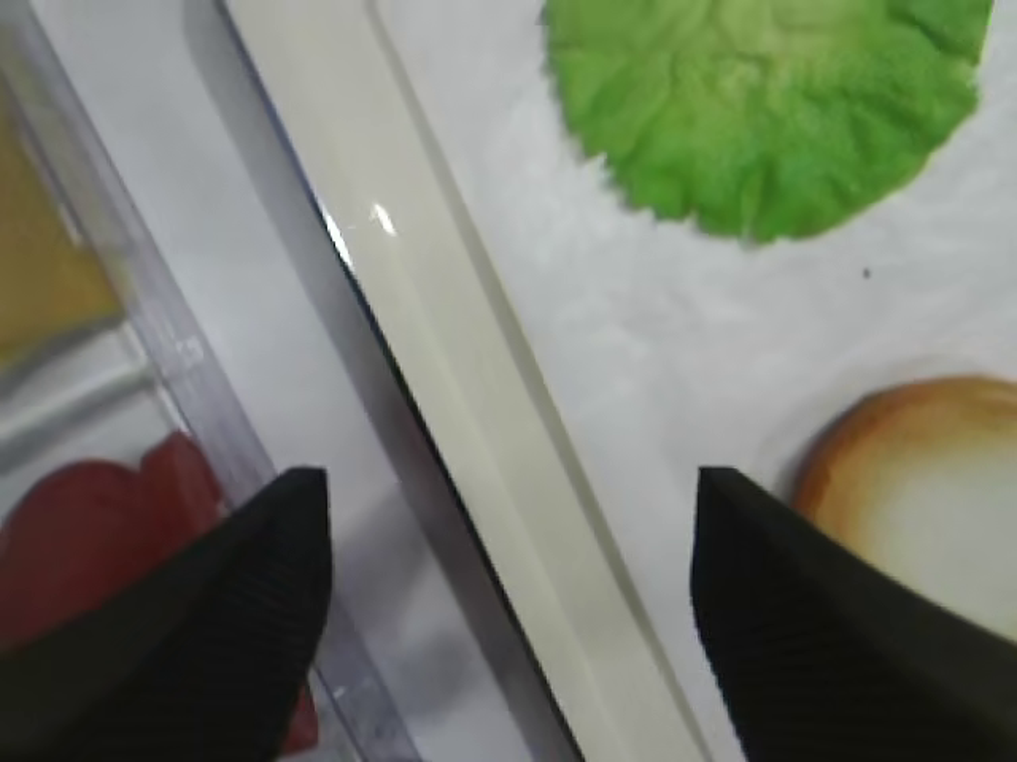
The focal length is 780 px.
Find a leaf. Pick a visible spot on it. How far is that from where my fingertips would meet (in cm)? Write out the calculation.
Where the fingertips would meet: pixel (516, 524), depth: about 12.1 cm
Leaf: pixel (763, 94), depth: about 20.9 cm
Forward = object depth - fingertip depth = 20.9 - 12.1 = 8.8 cm
Right of the fingertips: about 6.7 cm
Down from the fingertips: about -9.5 cm
Total distance = sqrt(forward^2 + right^2 + down^2) = sqrt(8.8^2 + 6.7^2 + (-9.5)^2) = 14.6 cm
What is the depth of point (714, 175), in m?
0.213
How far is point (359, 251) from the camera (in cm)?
22.2
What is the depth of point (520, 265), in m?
0.221
